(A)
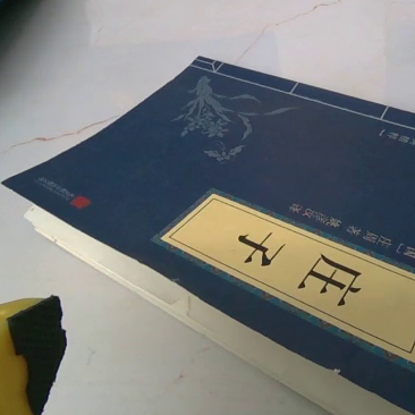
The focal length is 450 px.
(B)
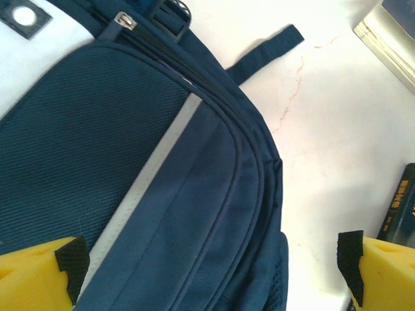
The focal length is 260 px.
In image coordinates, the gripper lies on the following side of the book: left.
